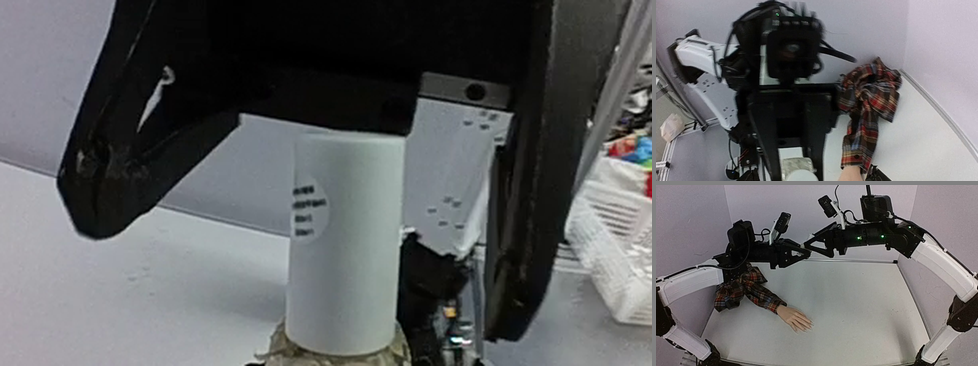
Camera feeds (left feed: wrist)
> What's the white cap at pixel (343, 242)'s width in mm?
16 millimetres
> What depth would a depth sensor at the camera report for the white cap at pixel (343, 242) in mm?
75 millimetres
